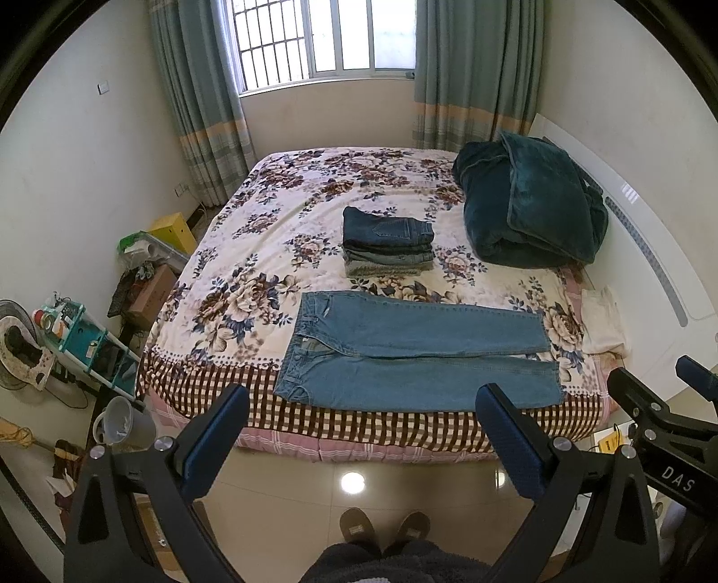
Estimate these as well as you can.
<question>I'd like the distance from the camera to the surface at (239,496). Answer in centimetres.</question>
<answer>Seen from the camera, the surface at (239,496) lies at a depth of 86.6 cm.</answer>
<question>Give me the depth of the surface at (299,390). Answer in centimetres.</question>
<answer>The z-distance from the camera to the surface at (299,390) is 69.4 cm.</answer>
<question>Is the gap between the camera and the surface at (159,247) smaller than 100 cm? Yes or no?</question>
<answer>No.</answer>
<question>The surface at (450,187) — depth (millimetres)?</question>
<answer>From the lens, the surface at (450,187) is about 1303 mm away.</answer>
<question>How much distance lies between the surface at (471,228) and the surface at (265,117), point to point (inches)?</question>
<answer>The straight-line distance between the surface at (471,228) and the surface at (265,117) is 68.9 in.</answer>
